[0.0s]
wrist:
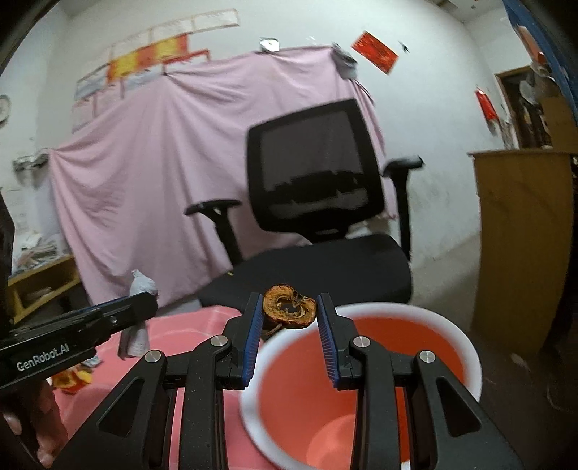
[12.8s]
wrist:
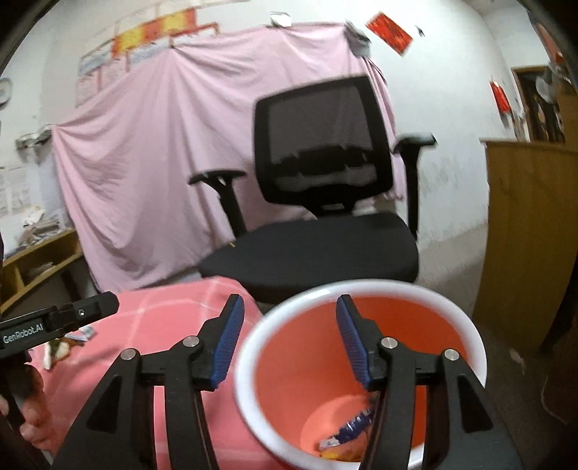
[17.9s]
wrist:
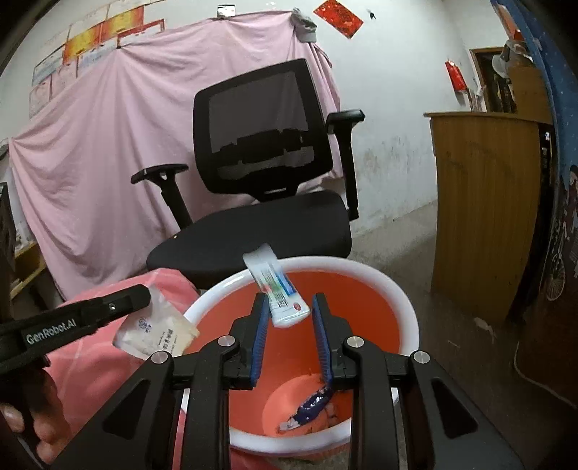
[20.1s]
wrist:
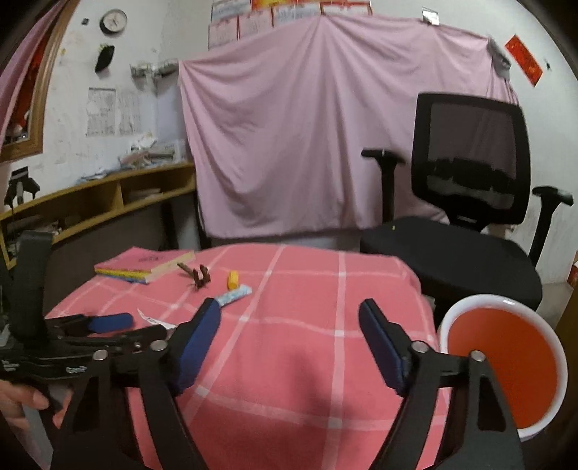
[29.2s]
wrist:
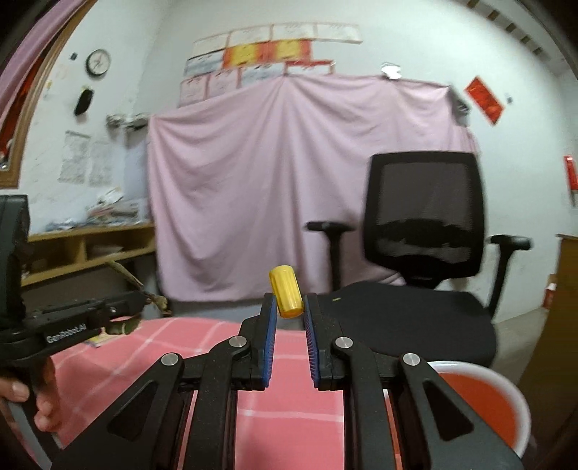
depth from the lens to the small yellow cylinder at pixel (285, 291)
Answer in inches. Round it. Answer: 5 inches
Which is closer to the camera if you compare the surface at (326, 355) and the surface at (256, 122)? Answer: the surface at (326, 355)
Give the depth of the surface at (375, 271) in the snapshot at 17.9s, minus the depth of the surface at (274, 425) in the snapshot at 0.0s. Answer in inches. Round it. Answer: 3 inches
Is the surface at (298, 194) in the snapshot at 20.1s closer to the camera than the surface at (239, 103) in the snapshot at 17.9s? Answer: no
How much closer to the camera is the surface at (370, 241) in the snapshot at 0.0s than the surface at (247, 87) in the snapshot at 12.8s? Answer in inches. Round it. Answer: 12 inches
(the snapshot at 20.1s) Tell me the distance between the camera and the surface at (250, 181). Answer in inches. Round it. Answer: 42 inches
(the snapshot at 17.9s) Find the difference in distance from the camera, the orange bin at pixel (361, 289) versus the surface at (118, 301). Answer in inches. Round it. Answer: 7 inches
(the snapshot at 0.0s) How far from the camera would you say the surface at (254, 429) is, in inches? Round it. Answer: 6 inches
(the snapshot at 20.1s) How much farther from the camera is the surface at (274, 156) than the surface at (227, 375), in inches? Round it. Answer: 34 inches
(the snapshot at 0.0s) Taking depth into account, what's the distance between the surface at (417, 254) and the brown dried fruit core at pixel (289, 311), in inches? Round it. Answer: 61 inches
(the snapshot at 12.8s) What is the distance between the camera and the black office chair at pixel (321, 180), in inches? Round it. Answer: 29 inches
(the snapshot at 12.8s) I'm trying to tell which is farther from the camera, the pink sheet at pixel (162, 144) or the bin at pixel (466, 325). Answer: the pink sheet
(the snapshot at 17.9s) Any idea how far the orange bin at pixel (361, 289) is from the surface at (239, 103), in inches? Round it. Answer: 29 inches
